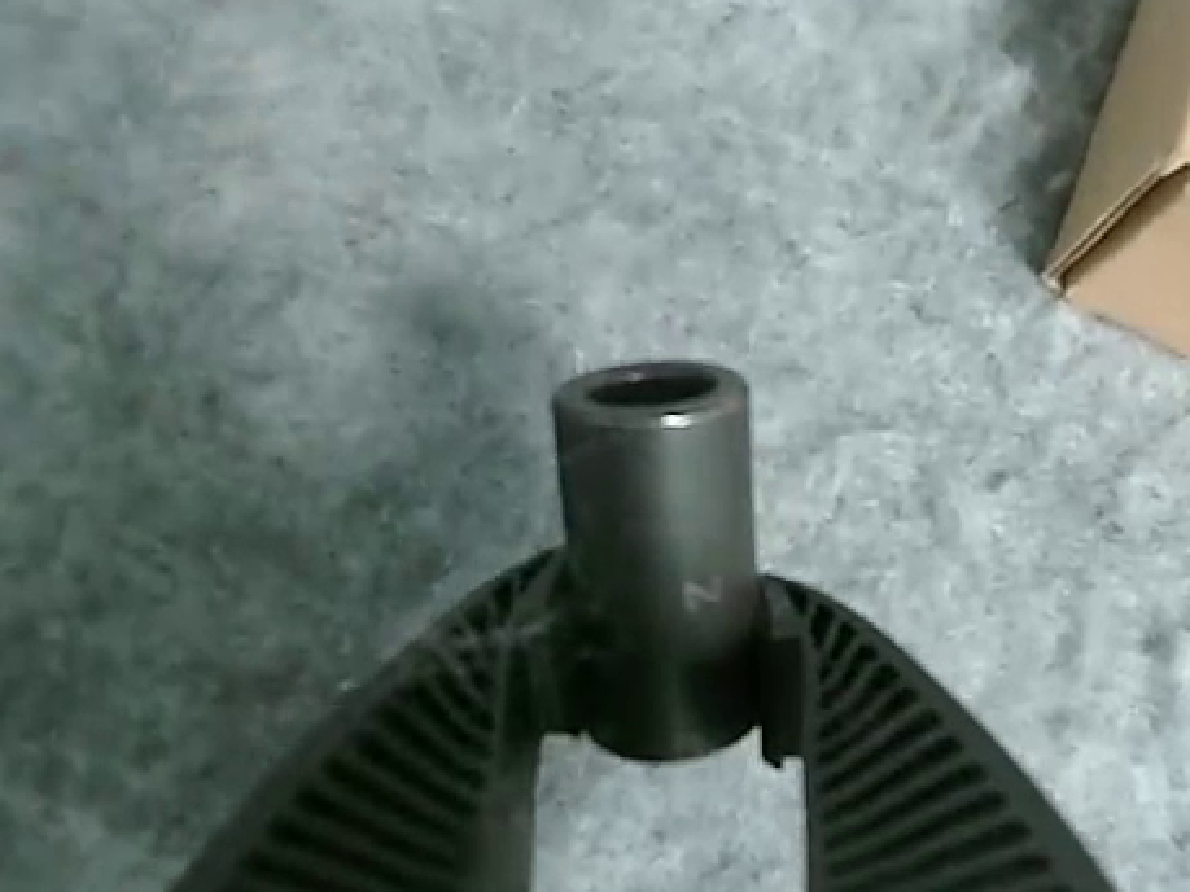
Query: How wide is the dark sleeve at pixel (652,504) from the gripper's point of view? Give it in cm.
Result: 1.8 cm.
